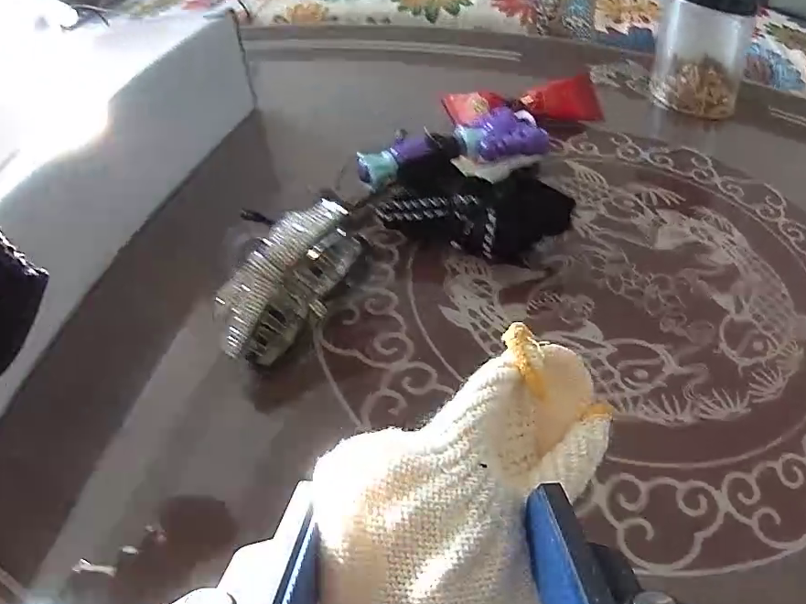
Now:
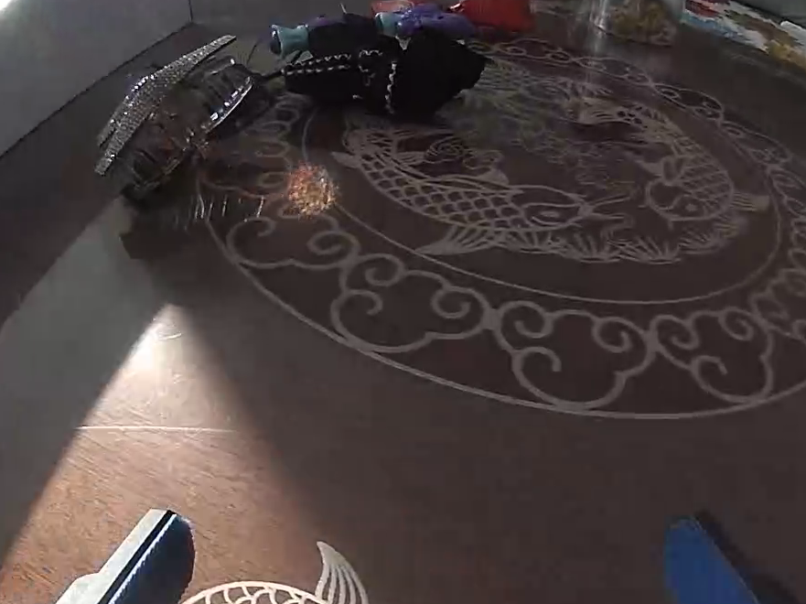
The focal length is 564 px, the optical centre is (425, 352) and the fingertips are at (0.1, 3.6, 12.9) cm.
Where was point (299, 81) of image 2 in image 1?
[398, 225]
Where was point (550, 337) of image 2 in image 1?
[645, 507]
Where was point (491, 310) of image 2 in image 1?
[599, 486]
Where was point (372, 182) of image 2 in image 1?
[483, 345]
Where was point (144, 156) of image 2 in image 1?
[264, 327]
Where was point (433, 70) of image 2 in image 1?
[527, 216]
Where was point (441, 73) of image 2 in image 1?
[534, 218]
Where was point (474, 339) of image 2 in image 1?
[587, 516]
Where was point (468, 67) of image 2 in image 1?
[559, 210]
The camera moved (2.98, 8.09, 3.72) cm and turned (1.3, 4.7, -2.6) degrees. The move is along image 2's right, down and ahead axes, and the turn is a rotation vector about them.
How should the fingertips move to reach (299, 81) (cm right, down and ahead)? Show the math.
Same point in image 1: (398, 225)
Lens distortion: too large to triangulate
Estimated depth ≈ 27.8 cm
Right of the camera ≈ -6.9 cm
Down from the camera ≈ -14.8 cm
Offset = (right, down, depth) - fingertips = (-6.9, -14.8, 27.8) - (0.1, 3.6, 12.9) = (-7.0, -18.4, 14.9) cm
Would closing now pinch that exact spot? no
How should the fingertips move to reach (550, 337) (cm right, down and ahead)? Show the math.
Same point in image 1: (645, 507)
Lens distortion: too large to triangulate
Estimated depth ≈ 19.2 cm
Right of the camera = (x - centre x) * depth / focal length = (550 - 425) * 19.2 / 564 = 4.3 cm
Down from the camera = (y - centre y) * depth / focal length = (337 - 352) * 19.2 / 564 = -0.5 cm
Offset = (right, down, depth) - fingertips = (4.3, -0.5, 19.2) - (0.1, 3.6, 12.9) = (4.2, -4.1, 6.3) cm
Would closing now pinch that exact spot? no
